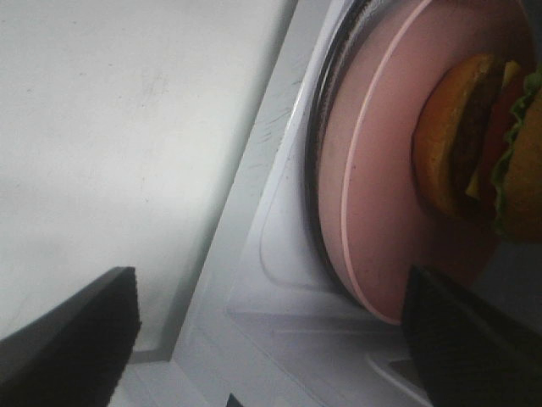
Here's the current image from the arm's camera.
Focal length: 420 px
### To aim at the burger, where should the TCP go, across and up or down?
Correction is 11.6 cm to the right and 0.7 cm up.

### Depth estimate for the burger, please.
It's roughly 23.5 cm from the lens.

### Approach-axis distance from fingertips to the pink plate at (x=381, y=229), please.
Estimated 13.4 cm.

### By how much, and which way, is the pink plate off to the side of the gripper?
7.1 cm to the right.

